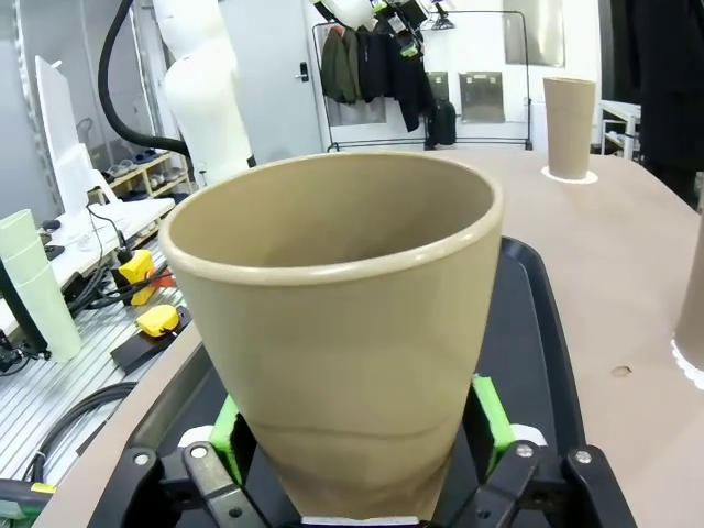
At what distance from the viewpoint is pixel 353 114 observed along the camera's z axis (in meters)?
3.795

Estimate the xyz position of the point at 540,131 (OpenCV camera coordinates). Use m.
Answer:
(1.783, -1.343, 3.340)

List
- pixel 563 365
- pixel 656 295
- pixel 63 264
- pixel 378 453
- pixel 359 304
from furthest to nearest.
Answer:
pixel 63 264 → pixel 656 295 → pixel 563 365 → pixel 378 453 → pixel 359 304

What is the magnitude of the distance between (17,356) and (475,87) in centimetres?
391.8

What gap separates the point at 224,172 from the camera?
2.117 ft

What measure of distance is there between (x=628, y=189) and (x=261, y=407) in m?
0.628

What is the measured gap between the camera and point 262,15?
348.6 cm

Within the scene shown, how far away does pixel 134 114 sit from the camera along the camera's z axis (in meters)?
3.075

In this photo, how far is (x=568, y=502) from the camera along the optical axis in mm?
80

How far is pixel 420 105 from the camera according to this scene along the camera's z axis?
3384 millimetres

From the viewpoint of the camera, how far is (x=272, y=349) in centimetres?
7.4

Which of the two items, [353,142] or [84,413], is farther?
[353,142]

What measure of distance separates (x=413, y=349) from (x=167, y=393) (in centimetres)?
23.5

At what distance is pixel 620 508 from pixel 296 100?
427.7cm

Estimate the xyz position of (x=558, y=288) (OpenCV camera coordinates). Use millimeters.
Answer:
(181, 14, 321)

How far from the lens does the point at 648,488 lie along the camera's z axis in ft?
0.491

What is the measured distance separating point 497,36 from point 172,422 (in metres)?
3.982

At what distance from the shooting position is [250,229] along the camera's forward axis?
0.386ft

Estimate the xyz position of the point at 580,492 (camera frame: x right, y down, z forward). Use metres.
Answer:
(0.055, 0.053, 0.075)

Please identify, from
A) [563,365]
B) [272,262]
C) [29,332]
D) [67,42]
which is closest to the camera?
[272,262]

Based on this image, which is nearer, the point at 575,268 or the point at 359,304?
the point at 359,304

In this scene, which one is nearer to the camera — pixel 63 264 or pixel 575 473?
pixel 575 473

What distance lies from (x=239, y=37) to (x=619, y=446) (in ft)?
14.999
